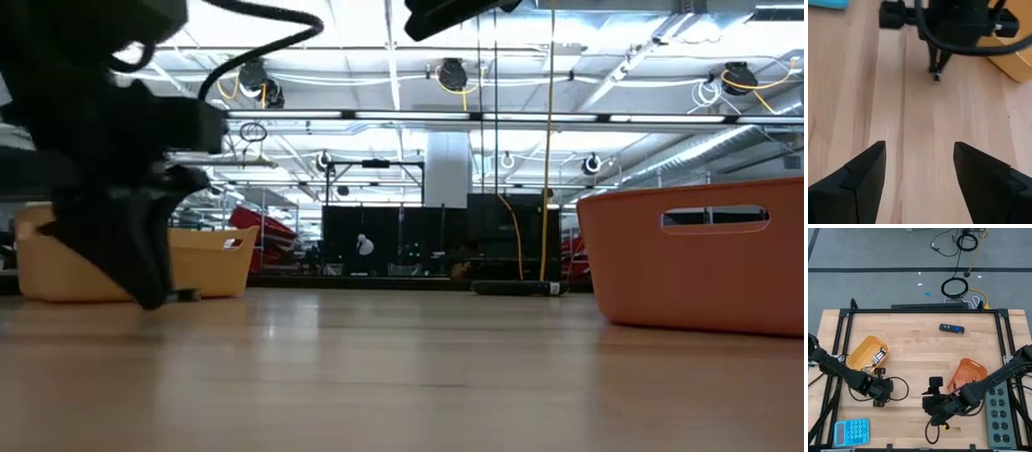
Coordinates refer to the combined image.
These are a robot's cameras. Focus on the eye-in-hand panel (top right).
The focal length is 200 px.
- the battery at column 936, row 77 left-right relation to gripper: right
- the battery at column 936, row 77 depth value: 313 millimetres
